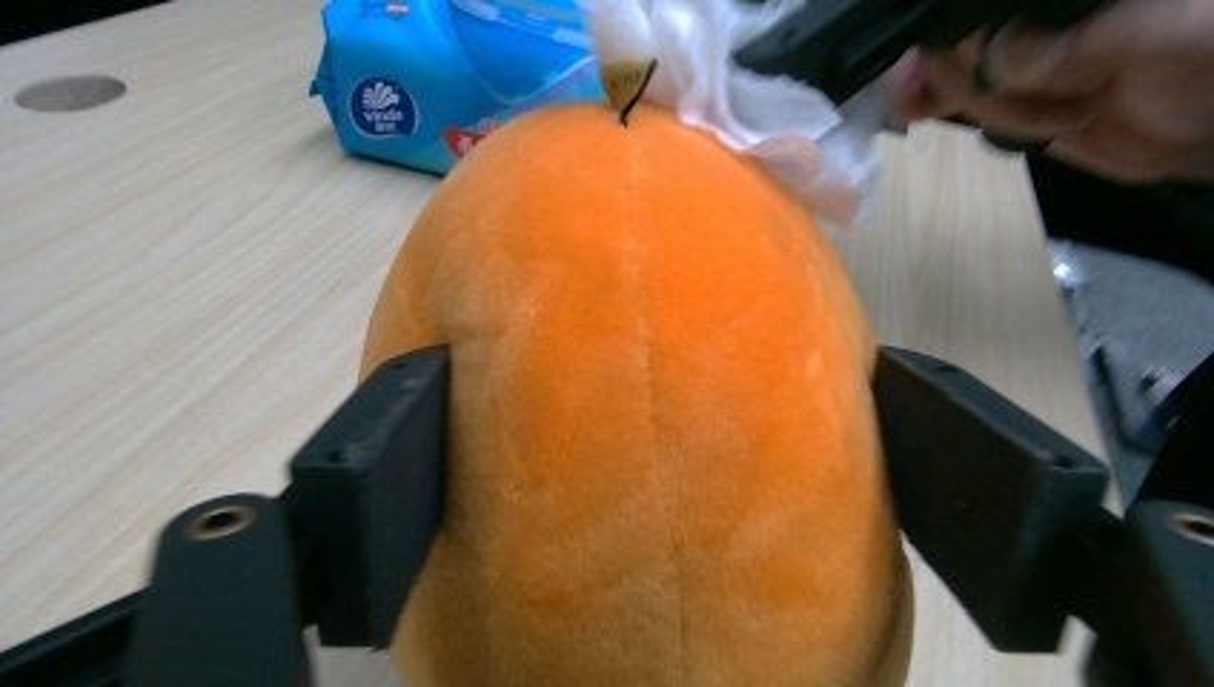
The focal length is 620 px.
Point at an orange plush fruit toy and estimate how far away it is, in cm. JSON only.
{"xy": [645, 399], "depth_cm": 7.3}
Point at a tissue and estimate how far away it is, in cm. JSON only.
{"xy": [743, 87], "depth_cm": 12.0}
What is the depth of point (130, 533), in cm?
16.5
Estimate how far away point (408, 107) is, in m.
0.28
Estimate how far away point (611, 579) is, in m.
0.07
